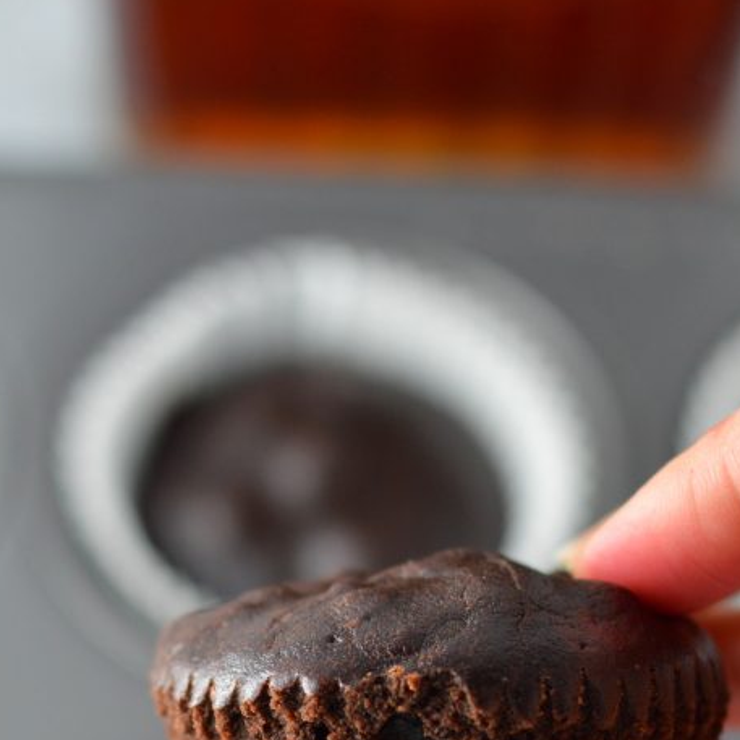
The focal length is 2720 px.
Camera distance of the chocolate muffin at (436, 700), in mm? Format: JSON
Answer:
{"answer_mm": 244}
